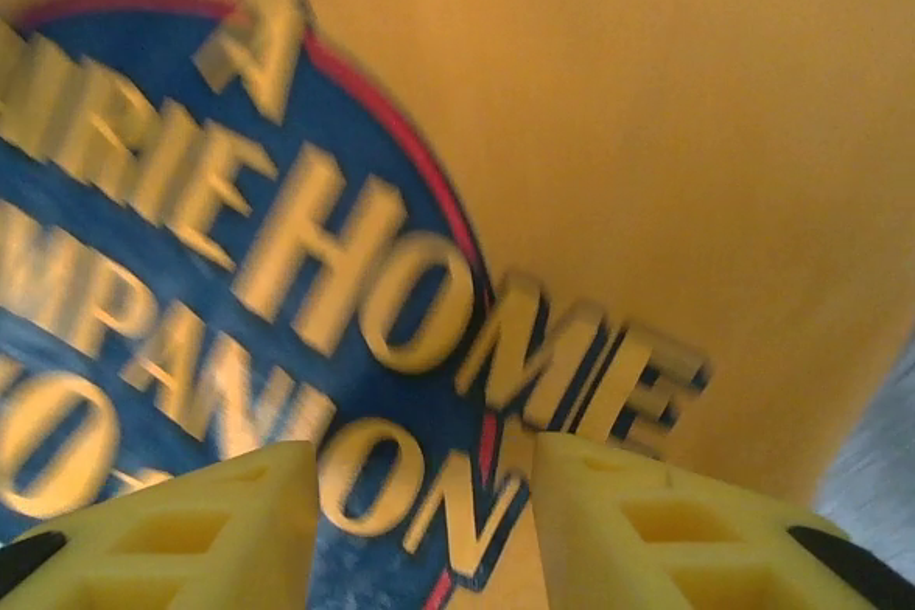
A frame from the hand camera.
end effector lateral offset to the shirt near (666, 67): 44 mm right
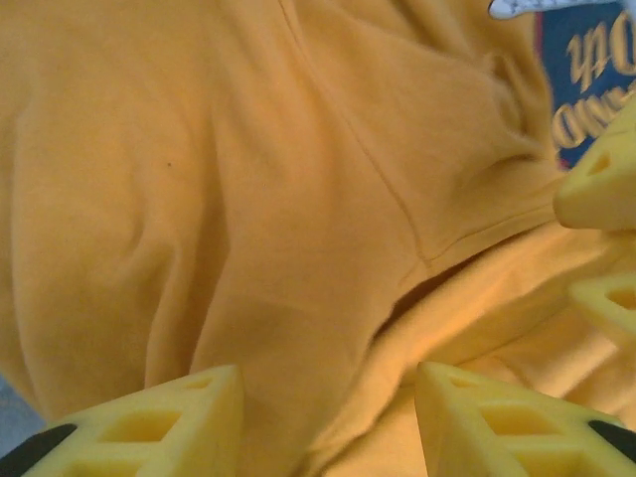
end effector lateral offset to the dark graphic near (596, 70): 145 mm right
